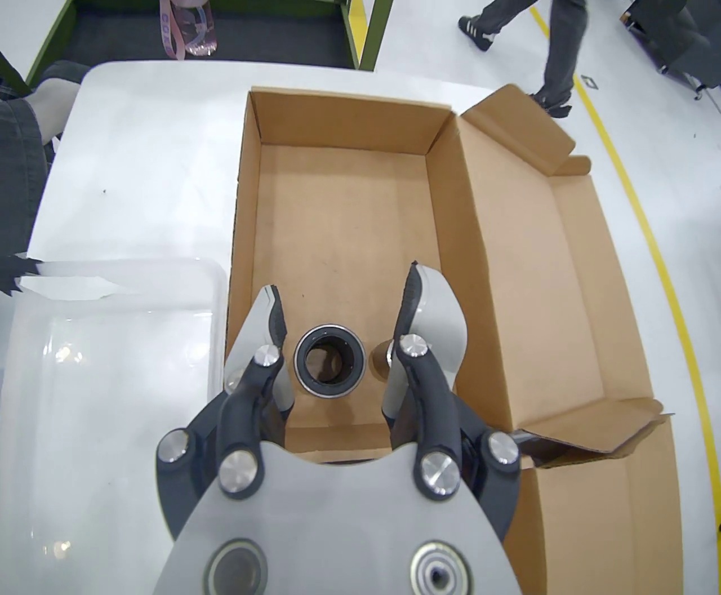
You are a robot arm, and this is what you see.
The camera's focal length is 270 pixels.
**Question:** nearer the camera? the counter near (141,141) or the pink strap near (169,25)
**Answer:** The nearer one is the counter.

**Question:** Work out whether pixel (581,168) or pixel (505,289) is the more distant one.
**Answer:** Pixel (581,168), I'd say.

**Question:** Estimate the true distance between the pink strap near (169,25) and the counter near (141,141).
**Answer:** About 0.440 meters apart.

**Question:** checking depth order, pixel (343,177) or pixel (372,447) nearer the camera?
**Answer:** It looks like pixel (372,447) is nearer.

**Question:** Estimate how far from the lens pixel (219,327) is.
**Answer:** It's roughly 0.162 meters from the lens.

